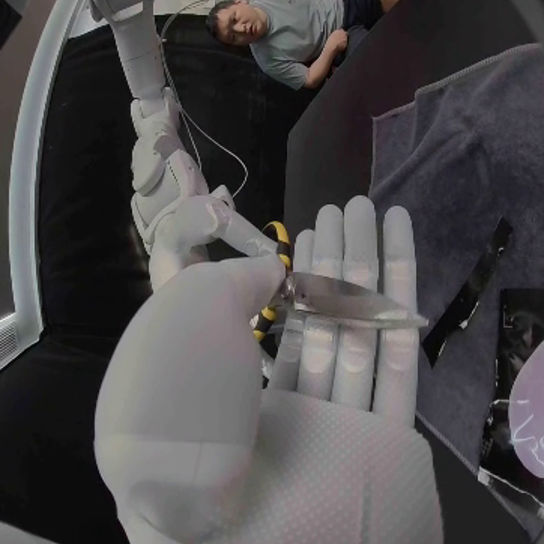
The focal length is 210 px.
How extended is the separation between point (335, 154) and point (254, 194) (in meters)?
0.946

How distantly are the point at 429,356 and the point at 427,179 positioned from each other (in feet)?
0.495

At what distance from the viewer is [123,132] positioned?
3.055 feet

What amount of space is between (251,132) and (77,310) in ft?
5.095

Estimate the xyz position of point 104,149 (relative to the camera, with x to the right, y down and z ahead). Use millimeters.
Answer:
(-999, -628, 905)

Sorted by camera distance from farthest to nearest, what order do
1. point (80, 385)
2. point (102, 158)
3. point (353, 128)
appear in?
point (102, 158)
point (80, 385)
point (353, 128)

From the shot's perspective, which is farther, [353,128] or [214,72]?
[214,72]

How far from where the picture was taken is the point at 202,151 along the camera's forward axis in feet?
3.657

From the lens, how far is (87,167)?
0.886 meters

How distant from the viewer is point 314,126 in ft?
1.511

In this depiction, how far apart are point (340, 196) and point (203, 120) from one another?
43.32 inches

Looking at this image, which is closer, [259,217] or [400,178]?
[400,178]

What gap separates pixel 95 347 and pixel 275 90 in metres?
1.884

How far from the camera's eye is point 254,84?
45.47 inches

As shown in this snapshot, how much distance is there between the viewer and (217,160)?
1.159 m

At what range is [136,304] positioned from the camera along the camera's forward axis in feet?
3.796

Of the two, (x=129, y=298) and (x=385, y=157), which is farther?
(x=129, y=298)

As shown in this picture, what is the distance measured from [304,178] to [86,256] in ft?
4.483

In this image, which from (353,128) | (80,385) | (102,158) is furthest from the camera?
(102,158)

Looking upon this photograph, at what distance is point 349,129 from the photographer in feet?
1.072

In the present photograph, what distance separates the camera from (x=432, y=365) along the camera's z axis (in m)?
0.164

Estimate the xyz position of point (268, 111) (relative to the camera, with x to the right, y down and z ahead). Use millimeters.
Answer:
(-14, -854, 1213)

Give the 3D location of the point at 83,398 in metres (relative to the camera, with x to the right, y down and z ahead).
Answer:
(-0.952, 0.497, 0.665)
